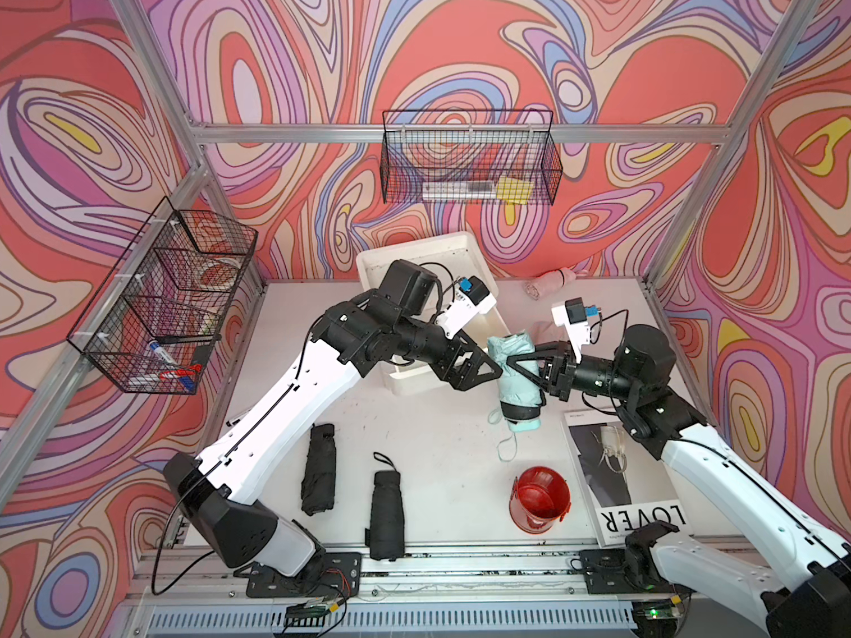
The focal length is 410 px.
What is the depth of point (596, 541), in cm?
78.8
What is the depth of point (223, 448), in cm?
42.2
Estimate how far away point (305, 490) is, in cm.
81.4
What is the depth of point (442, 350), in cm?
58.6
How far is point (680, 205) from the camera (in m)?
1.08
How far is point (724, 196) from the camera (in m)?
0.97
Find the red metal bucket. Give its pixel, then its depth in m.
(540, 496), 0.821 m
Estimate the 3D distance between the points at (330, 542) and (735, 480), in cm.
68.9
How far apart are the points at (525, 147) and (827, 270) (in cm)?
62.4
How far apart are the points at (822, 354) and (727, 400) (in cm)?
27.9
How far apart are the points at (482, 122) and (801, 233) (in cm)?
65.3
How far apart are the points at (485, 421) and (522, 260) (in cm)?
51.7
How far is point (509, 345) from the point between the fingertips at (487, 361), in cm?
4.6
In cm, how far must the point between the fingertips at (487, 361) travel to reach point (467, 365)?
9.8
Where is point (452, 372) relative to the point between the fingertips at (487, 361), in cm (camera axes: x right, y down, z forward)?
-5.9, 0.7, -8.2
